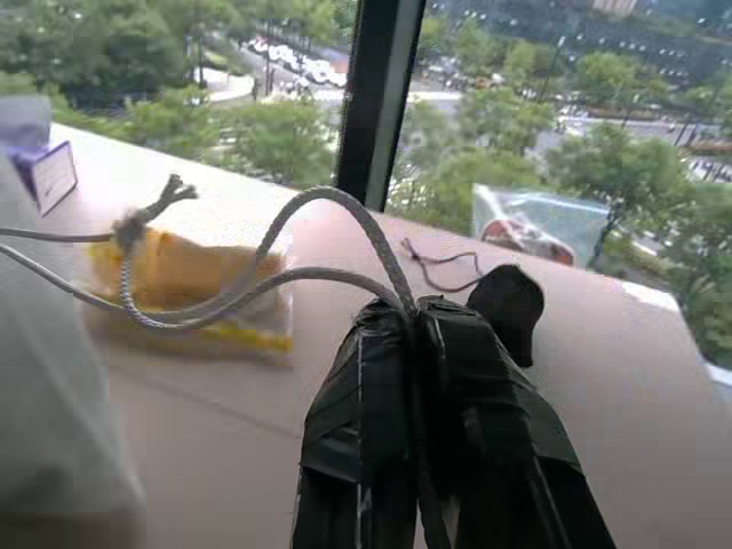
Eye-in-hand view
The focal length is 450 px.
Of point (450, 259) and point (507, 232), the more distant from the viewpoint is point (507, 232).
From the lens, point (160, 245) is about 385 mm away.
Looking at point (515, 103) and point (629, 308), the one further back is point (515, 103).
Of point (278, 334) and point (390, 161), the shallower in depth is point (278, 334).
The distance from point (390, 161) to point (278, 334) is 694 mm.
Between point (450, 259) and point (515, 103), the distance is 547 mm.
